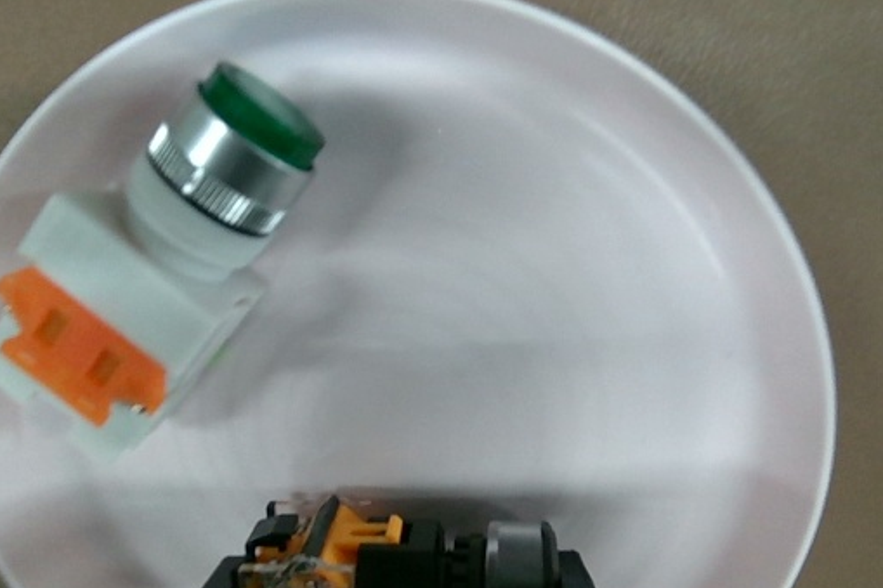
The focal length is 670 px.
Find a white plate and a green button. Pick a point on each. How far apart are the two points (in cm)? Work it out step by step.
White plate: at (542, 309), depth ≈ 14.1 cm
Green button: at (257, 113), depth ≈ 11.2 cm
Offset across the image ≈ 6.1 cm
Depth offset = 14.1 − 11.2 = 2.9 cm
Total distance = √(offset across the image² + depth offset²) = √(6.1² + 2.9²) = 6.8 cm
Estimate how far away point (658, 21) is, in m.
0.126
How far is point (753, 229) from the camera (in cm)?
12.4
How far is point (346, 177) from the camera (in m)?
0.136
